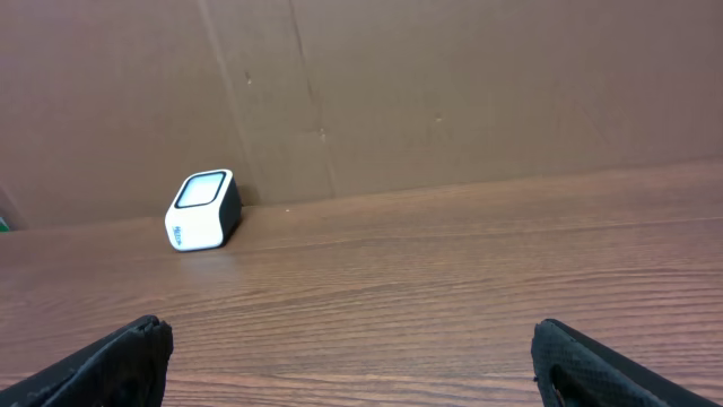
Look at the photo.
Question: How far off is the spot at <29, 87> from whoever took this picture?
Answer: 68.6cm

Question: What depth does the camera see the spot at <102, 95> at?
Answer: 66.6cm

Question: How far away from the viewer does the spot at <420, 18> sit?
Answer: 52.3cm

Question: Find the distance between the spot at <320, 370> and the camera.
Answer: 32.1cm

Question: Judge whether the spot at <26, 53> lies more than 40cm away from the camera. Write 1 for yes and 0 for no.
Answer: 1

